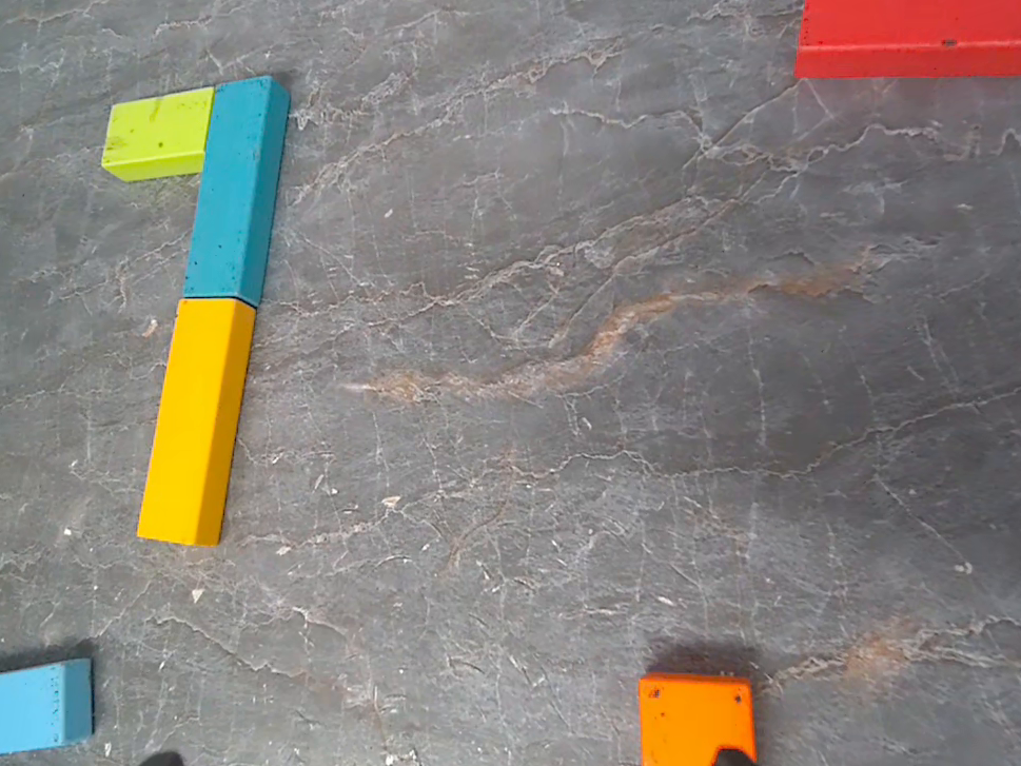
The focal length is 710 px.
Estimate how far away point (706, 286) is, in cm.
22.5
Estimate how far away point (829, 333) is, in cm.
20.9
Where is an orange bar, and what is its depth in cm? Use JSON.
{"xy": [693, 708], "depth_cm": 19.1}
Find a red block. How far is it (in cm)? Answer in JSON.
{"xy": [933, 11], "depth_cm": 20.1}
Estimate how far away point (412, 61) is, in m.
0.29
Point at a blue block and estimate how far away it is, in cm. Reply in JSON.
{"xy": [251, 106], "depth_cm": 29.5}
